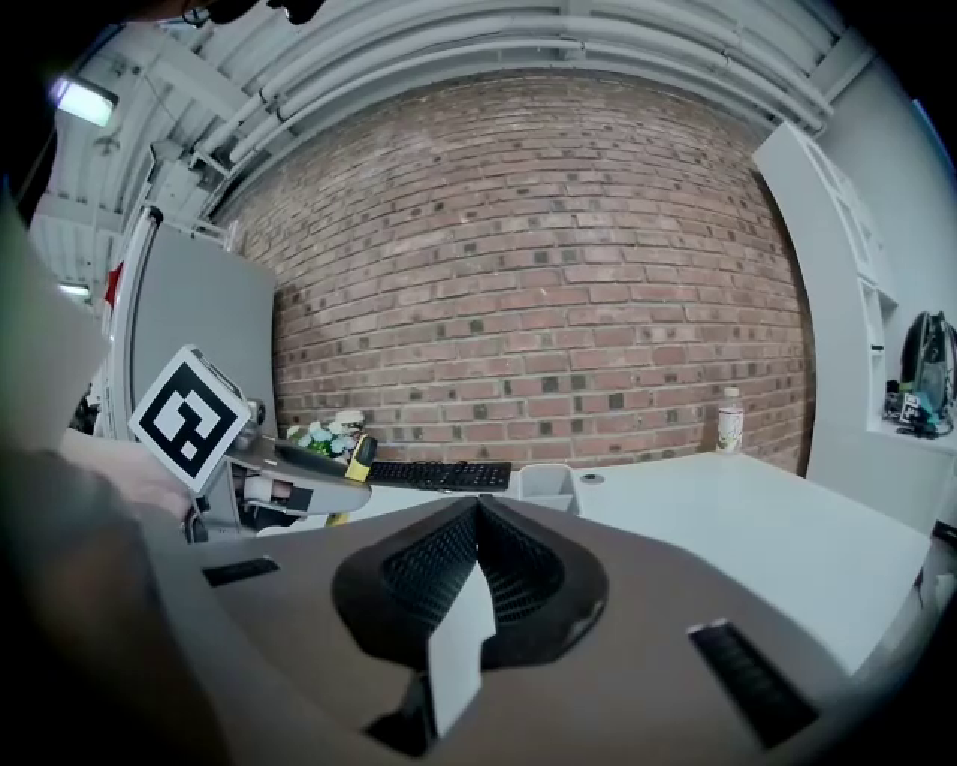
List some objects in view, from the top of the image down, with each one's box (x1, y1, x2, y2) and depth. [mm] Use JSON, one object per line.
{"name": "flower bouquet", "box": [286, 419, 360, 462], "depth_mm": 519}
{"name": "black keyboard", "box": [368, 462, 511, 492], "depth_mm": 519}
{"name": "white plastic container", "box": [517, 464, 580, 516], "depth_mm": 388}

